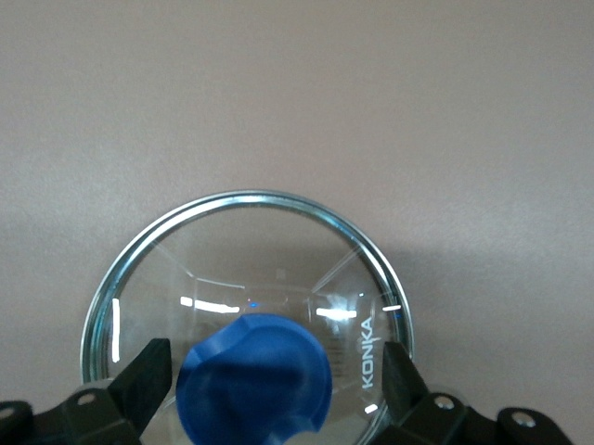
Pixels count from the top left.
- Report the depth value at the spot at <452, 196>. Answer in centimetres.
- 21.3 cm.
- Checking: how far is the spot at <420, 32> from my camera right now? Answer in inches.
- 8.5 in.
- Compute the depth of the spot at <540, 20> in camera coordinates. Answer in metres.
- 0.225 m.
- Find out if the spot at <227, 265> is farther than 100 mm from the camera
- Yes.
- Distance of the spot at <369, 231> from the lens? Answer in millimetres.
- 206 mm.
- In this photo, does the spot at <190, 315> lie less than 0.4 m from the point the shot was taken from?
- Yes.
